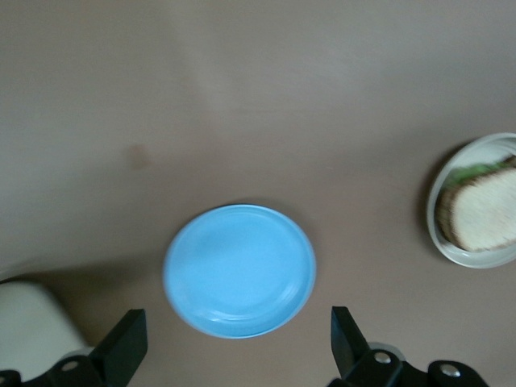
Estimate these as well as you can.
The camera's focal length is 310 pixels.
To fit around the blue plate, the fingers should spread two hundred three millimetres.
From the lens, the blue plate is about four hundred thirty-five millimetres away.
